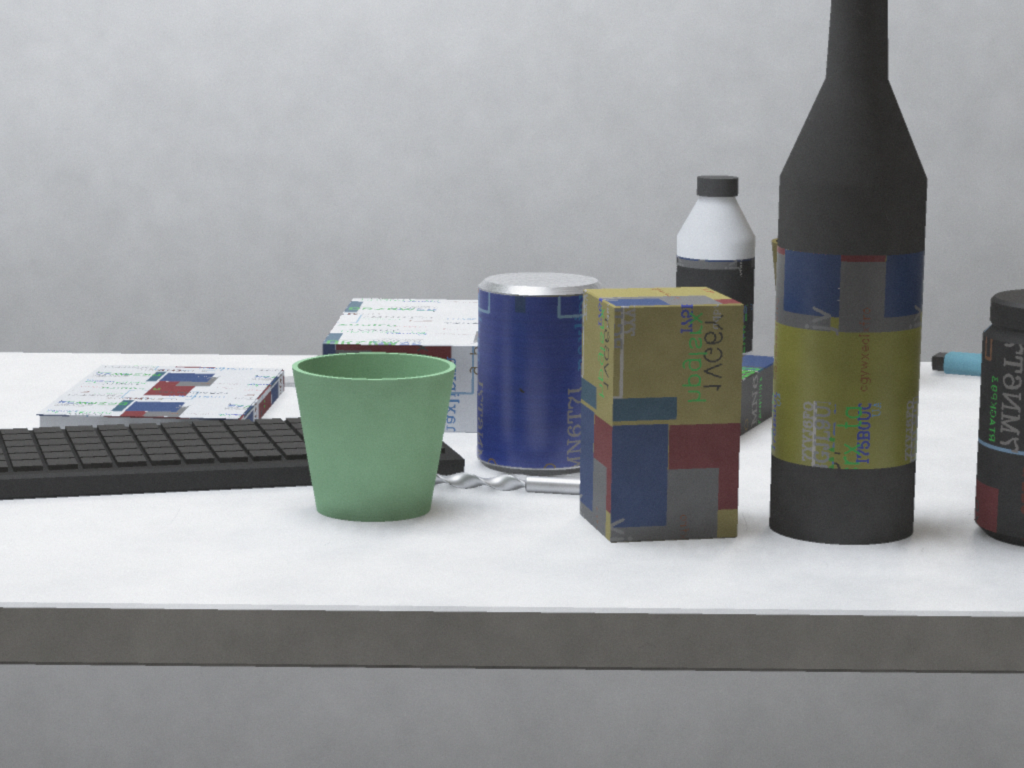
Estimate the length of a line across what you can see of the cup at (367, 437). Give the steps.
Actual size ≈ 7.3 cm
Endpoints: (304, 437), (442, 437)
Size in the image = 442 - 304 = 138 px
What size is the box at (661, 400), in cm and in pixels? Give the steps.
Actual size ≈ 13.2 cm
Endpoints: (659, 540), (663, 288)
Size in the image = √((663 - 659)² + (540 - 288)²) = 252 px
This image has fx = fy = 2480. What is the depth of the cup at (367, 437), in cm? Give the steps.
Depth = focal length × actual size / size in the image = 2480 × 7.3 / 138 = 131.2 cm
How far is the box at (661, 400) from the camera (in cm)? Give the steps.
Depth = focal length × actual size / size in the image = 2480 × 13.2 / 252 = 129.9 cm
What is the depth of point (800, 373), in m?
1.274
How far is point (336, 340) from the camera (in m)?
1.562
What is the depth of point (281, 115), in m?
2.151
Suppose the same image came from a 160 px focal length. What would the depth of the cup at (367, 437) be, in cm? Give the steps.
Depth = focal length × actual size / size in the image = 160 × 7.3 / 138 = 8.5 cm
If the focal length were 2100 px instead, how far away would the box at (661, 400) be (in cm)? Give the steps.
Depth = focal length × actual size / size in the image = 2100 × 13.2 / 252 = 110.0 cm
